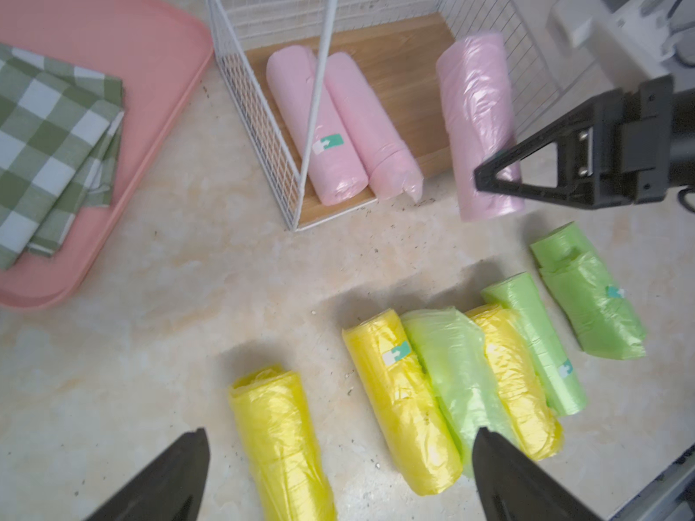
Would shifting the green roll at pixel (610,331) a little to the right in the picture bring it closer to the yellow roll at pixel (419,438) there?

no

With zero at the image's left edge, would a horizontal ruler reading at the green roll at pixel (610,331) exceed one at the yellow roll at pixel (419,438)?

yes

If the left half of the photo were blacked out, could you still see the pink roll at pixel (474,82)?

yes

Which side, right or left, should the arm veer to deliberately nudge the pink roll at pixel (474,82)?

right

